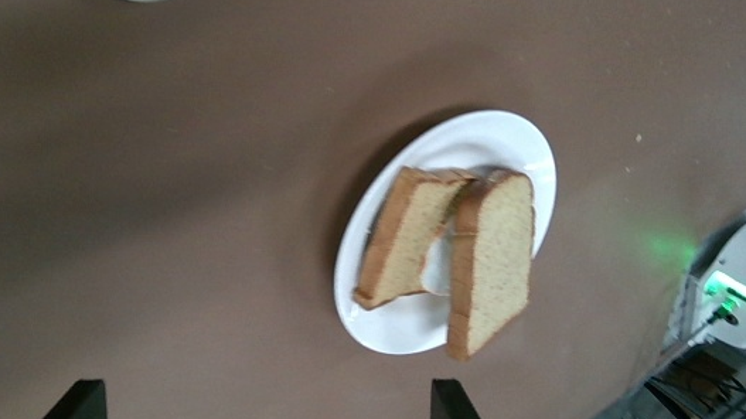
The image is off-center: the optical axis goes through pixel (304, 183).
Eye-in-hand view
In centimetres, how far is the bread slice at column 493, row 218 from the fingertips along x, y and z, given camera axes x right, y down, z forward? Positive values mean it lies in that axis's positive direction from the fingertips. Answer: [15.3, -3.6, 24.9]
